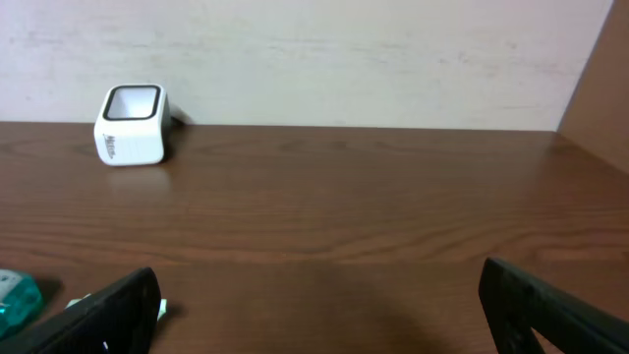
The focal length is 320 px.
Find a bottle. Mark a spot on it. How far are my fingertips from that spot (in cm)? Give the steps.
Where the fingertips would meet: pixel (310, 292), depth ~ 9.5 cm
Bottle: pixel (21, 295), depth ~ 24.2 cm
Ahead = object depth - fingertip depth = 24.2 - 9.5 = 14.7 cm
Right of the fingertips ~ -22.2 cm
Down from the fingertips ~ 5.7 cm
Total distance = sqrt(ahead**2 + right**2 + down**2) = sqrt(14.7**2 + (-22.2)**2 + 5.7**2) = 27.2 cm
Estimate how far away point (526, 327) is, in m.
0.078
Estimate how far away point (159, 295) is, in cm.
9.7
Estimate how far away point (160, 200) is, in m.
0.399
